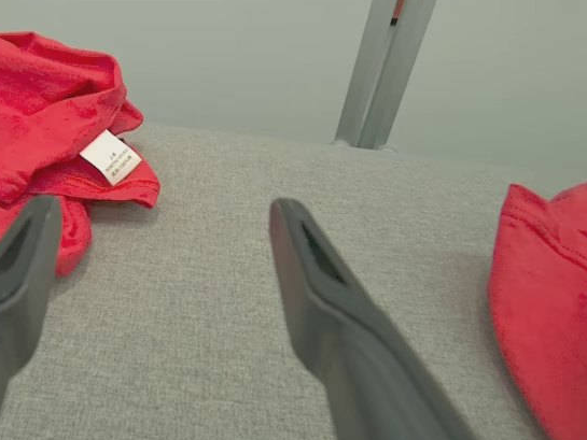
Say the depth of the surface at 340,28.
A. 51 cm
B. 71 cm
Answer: B. 71 cm
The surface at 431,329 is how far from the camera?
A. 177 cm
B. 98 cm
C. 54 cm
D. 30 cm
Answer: D. 30 cm
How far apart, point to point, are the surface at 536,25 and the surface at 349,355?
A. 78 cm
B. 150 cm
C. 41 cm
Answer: A. 78 cm
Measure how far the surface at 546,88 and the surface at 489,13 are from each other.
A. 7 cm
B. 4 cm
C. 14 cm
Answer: C. 14 cm
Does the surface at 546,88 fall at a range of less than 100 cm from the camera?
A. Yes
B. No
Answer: A. Yes
